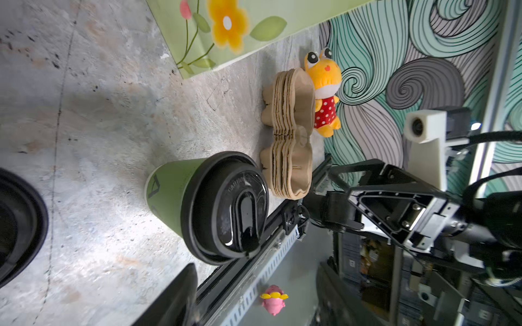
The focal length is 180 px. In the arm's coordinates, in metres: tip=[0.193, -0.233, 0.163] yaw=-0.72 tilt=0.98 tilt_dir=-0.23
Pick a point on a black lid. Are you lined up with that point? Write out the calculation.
Black lid: at (225, 199)
Spot straight below the gripper: (192, 243)
Gap right in the picture ≈ 0.017 m
Gap up in the picture ≈ 0.027 m
Picture right, in the arm's axes = (cos(yaw), sin(yaw)) = (cos(-0.72), sin(-0.72)) = (0.752, -0.659)
Picture up, in the arm's axes = (-sin(yaw), cos(yaw)) = (0.659, 0.752)
Move = gap right × picture right + gap up × picture up = 0.017 × (0.752, -0.659) + 0.027 × (0.659, 0.752) = (0.031, 0.009) m
Target = tip + move = (0.193, -0.233) + (0.031, 0.009) = (0.224, -0.224) m
Length of the move = √(0.031² + 0.009²) = 0.032 m
Lined up (within 0.02 m)? 0.032 ≥ 0.02, so no
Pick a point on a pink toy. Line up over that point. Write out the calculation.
Pink toy: at (274, 297)
Spot straight below the gripper: (192, 243)
Gap right in the picture ≈ 0.223 m
Gap up in the picture ≈ -0.202 m
Picture right, in the arm's axes = (cos(yaw), sin(yaw)) = (cos(-0.72), sin(-0.72)) = (0.752, -0.659)
Picture up, in the arm's axes = (-sin(yaw), cos(yaw)) = (0.659, 0.752)
Move = gap right × picture right + gap up × picture up = 0.223 × (0.752, -0.659) + (-0.202) × (0.659, 0.752) = (0.035, -0.299) m
Target = tip + move = (0.193, -0.233) + (0.035, -0.299) = (0.228, -0.532) m
Length of the move = √(0.035² + (-0.299)²) = 0.301 m
Lined up before moving (within 0.02 m)? 0.301 ≥ 0.02, so no
